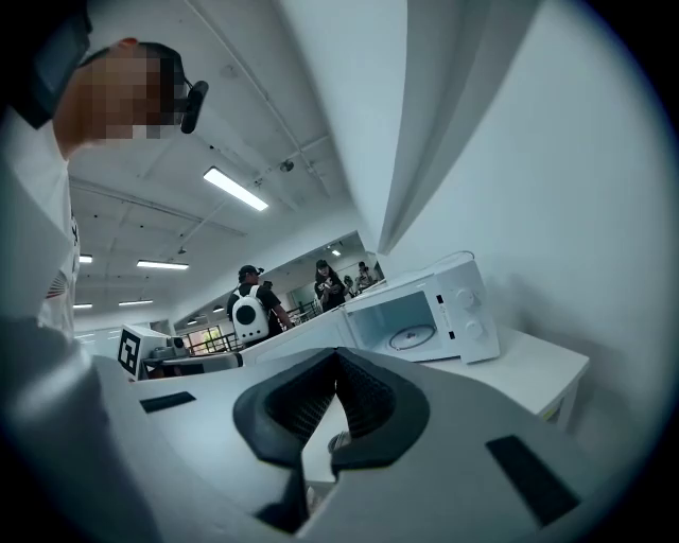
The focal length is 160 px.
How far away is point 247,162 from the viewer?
1.961 metres

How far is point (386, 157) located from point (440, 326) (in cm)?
73.1

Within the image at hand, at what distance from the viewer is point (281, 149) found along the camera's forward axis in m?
1.983

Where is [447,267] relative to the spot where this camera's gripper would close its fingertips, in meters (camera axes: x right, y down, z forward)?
(0.249, -0.059, 0.214)

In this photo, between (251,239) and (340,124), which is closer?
(340,124)

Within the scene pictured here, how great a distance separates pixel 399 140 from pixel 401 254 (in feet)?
5.160

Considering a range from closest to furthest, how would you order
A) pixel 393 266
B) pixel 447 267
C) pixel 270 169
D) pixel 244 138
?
pixel 447 267 → pixel 244 138 → pixel 270 169 → pixel 393 266

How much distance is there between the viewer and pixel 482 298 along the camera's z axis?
271mm

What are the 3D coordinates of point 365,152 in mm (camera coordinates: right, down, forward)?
(168, -763, 890)

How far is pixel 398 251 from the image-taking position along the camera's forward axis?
6.690 ft

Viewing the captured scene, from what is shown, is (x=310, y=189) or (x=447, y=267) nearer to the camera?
(x=447, y=267)

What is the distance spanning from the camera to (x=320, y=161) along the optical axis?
2.369 meters

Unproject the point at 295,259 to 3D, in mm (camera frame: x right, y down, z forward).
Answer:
(-1030, -259, 3669)

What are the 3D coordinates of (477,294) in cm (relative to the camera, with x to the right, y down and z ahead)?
(29.4, 5.1, 27.6)

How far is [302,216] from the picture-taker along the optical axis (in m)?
3.631

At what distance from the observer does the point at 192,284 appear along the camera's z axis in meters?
4.032

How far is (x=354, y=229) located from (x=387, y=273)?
1172mm

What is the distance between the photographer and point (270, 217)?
3729 mm

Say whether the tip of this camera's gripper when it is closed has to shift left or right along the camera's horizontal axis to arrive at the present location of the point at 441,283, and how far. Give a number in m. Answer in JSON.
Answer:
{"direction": "right", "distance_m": 0.240}

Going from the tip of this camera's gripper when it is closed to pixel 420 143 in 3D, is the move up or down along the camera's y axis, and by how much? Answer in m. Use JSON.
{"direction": "up", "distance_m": 0.569}

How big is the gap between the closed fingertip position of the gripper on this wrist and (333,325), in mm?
436

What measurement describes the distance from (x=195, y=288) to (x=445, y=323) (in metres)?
6.020

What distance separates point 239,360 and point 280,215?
159.37 inches

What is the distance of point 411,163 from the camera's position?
63.6cm

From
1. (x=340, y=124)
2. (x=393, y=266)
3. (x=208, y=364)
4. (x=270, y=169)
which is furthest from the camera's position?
(x=393, y=266)

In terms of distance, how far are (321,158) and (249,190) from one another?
1.255 m

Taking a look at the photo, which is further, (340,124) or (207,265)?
(207,265)
